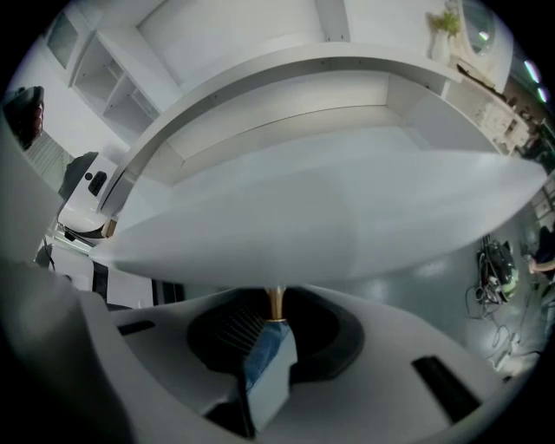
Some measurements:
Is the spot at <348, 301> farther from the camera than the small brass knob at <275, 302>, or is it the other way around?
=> The small brass knob at <275, 302>
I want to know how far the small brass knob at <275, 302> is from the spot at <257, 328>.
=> 26 millimetres
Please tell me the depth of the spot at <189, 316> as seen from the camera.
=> 46 millimetres
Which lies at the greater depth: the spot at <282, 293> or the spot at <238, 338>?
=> The spot at <282, 293>
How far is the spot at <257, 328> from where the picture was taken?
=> 87 millimetres
